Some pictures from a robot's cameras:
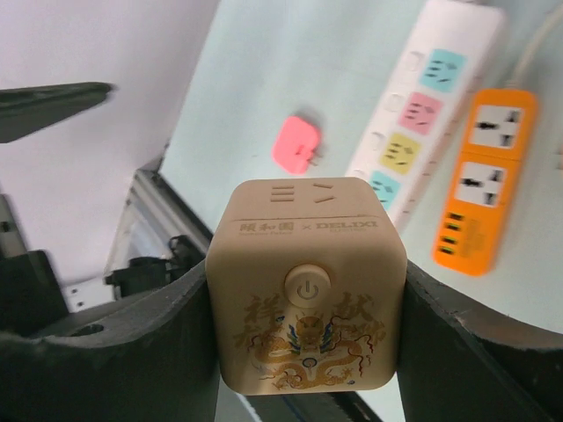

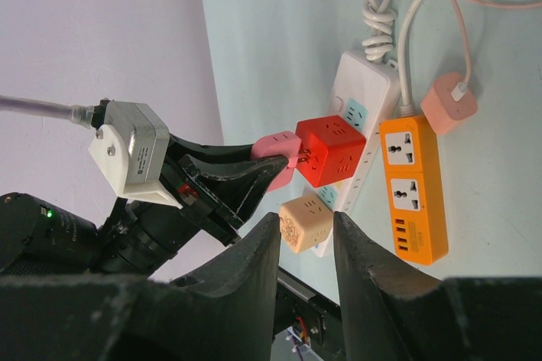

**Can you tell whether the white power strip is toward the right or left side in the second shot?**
Right.

